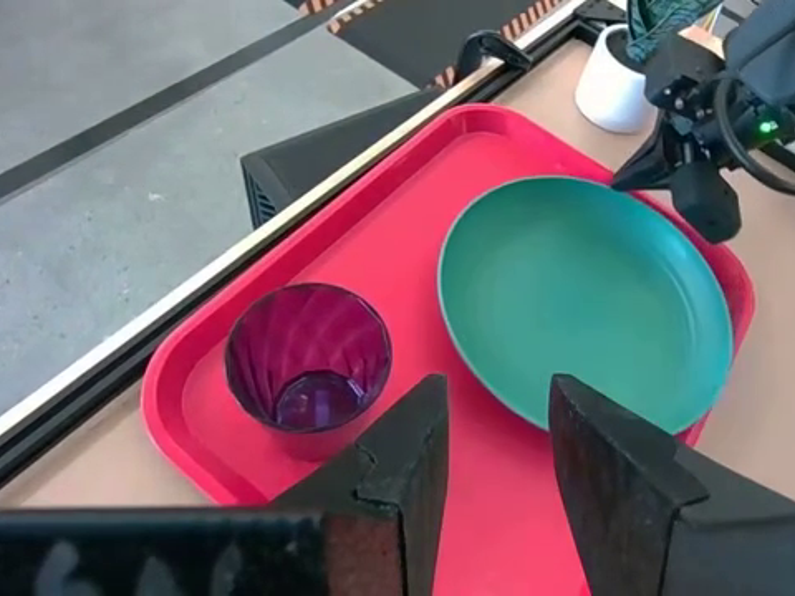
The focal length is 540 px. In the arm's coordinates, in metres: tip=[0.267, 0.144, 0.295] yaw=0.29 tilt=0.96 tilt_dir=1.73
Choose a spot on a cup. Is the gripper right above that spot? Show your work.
Cup: pixel (310, 358)
Where the gripper would land: (390, 583)
Offset right in the picture ~ -0.069 m
Offset up in the picture ~ 0.137 m
Picture right, in the arm's axes = (cos(yaw), sin(yaw)) = (cos(0.29), sin(0.29)) = (0.958, 0.286)
Picture up, in the arm's axes = (-sin(yaw), cos(yaw)) = (-0.286, 0.958)
Move = offset right * picture right + offset up * picture up = -0.069 * (0.958, 0.286) + 0.137 * (-0.286, 0.958) = (-0.105, 0.112) m
Target = tip + move = (0.267, 0.144) + (-0.105, 0.112) = (0.162, 0.256) m
Length of the move = sqrt((-0.105)**2 + 0.112**2) = 0.154 m
Lined up (within 0.02 m)? 0.154 >= 0.02, so no
